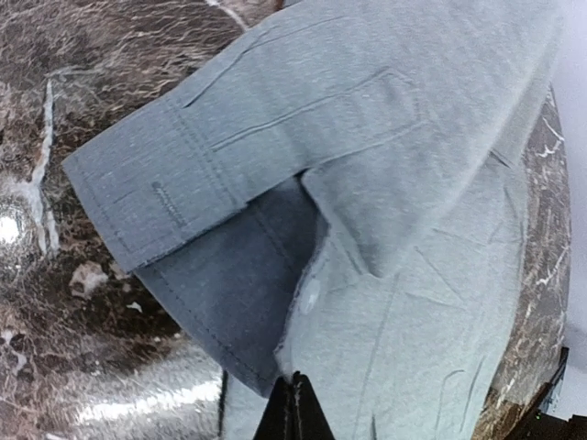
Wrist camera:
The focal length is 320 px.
| the surface at column 112, row 287 range from camera | 4.3 inches. |
| the surface at column 543, row 113 camera depth | 12.4 inches. |
| distance from camera to the surface at column 350, row 17 | 4.7 inches. |
| spatial distance the surface at column 287, row 376 to the surface at column 64, row 184 | 4.2 inches. |
| range to the surface at column 64, row 184 | 4.0 inches. |
